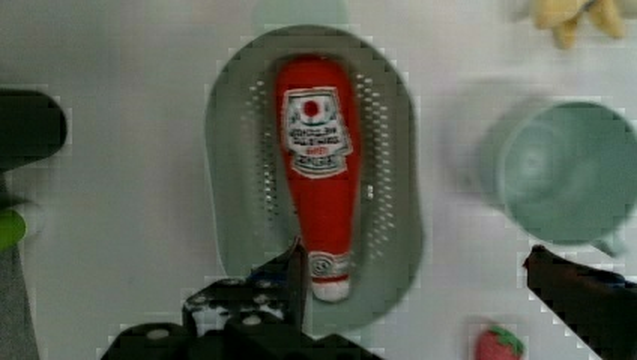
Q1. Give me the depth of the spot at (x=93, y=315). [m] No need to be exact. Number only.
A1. 0.41

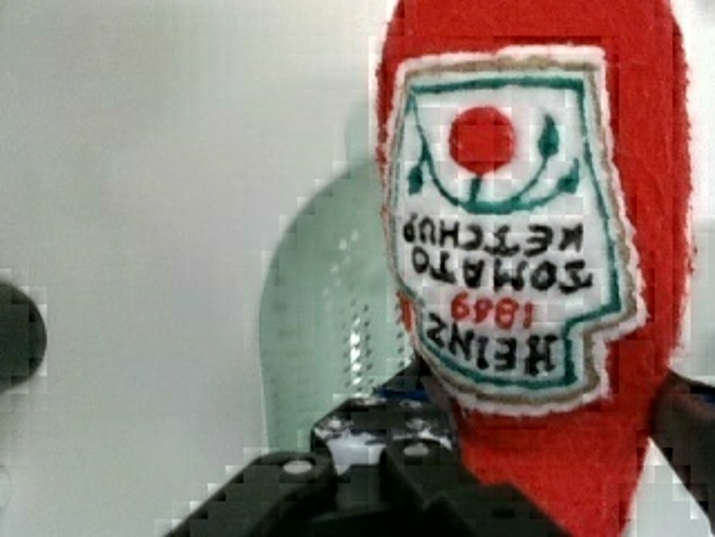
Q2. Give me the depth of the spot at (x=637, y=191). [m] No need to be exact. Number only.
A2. 0.13

